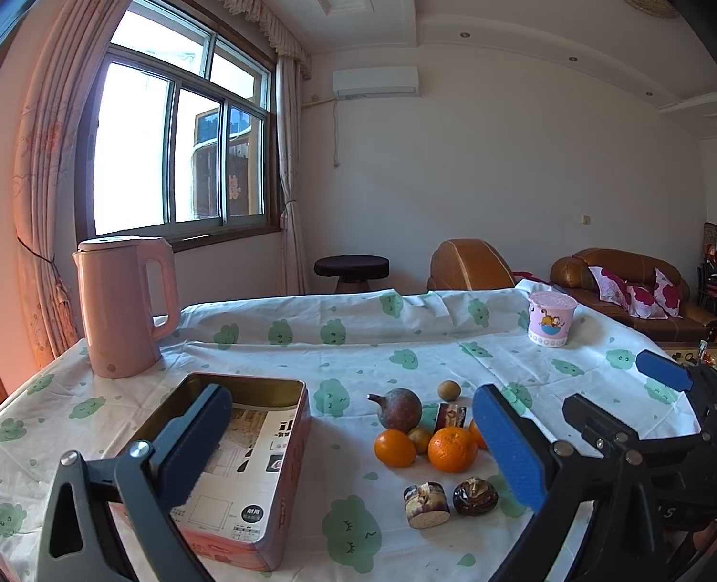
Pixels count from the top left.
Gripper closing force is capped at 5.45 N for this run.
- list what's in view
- A pink kettle, a rectangular tin, oranges and other small produce, a pink cup-like tub, a patterned tablecloth, gripper jaws, a window with curtains, an air conditioner, a dark stool and brown leather seating.
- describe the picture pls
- Dark gripper jaws with blue pads reach over a table with a white and green patterned cloth holding a tin, a pink kettle, a tub and some fruit, in a living room with a bright window and a brown sofa.
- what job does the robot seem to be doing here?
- It looks set up to pick up the small food items on the table, possibly to put them in the open tin, though nothing is clearly gripped yet.
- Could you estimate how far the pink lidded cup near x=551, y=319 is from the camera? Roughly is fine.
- approx. 44cm
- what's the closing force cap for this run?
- The closing force cap is 5.45 N.
